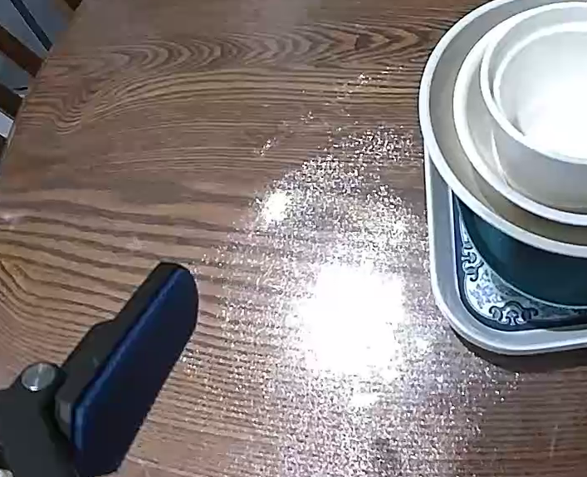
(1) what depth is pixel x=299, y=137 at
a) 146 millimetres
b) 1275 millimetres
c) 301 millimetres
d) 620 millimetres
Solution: c) 301 millimetres
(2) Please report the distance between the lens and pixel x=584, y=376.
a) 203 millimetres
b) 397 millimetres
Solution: a) 203 millimetres
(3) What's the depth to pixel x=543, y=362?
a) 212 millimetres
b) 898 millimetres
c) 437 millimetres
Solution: a) 212 millimetres
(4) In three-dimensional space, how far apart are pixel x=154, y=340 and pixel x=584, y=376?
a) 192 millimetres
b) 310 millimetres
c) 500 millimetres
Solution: a) 192 millimetres
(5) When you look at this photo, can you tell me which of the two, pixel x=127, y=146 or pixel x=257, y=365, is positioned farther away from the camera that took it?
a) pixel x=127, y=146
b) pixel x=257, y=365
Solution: a) pixel x=127, y=146
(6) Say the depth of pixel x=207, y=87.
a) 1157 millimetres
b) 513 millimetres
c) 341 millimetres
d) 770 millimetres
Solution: c) 341 millimetres
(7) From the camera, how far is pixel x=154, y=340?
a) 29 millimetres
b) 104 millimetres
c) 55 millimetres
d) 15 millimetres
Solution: b) 104 millimetres
